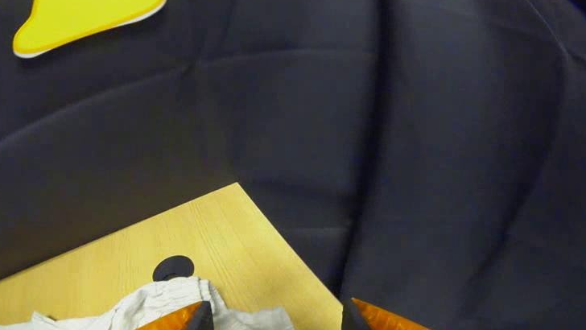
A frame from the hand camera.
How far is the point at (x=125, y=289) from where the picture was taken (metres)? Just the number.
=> 0.223
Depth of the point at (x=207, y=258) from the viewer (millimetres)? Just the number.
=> 277
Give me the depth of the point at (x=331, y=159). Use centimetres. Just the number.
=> 45.2
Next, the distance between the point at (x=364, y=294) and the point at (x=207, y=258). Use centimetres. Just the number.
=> 39.9
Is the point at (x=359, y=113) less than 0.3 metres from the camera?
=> No.
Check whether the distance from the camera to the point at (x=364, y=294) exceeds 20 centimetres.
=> Yes.
